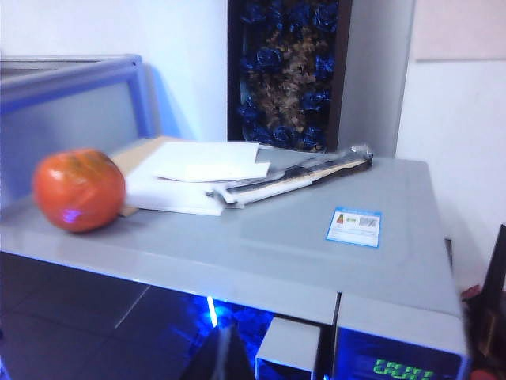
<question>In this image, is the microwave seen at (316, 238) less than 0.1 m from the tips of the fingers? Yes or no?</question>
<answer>No</answer>
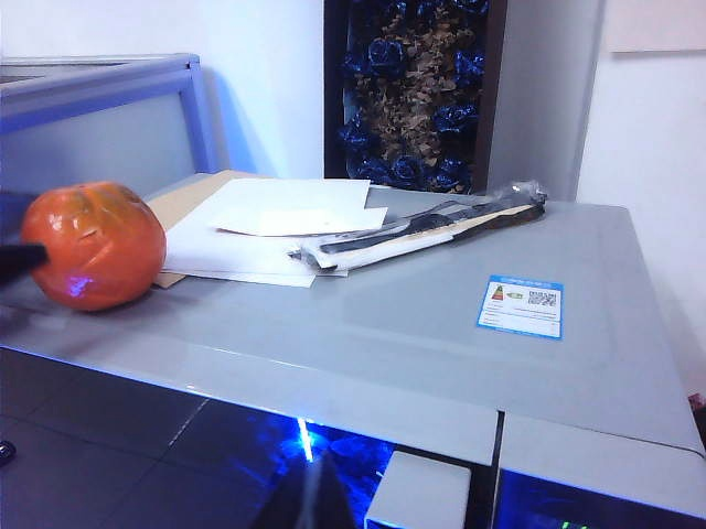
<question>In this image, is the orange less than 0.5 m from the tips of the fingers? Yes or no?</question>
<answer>Yes</answer>
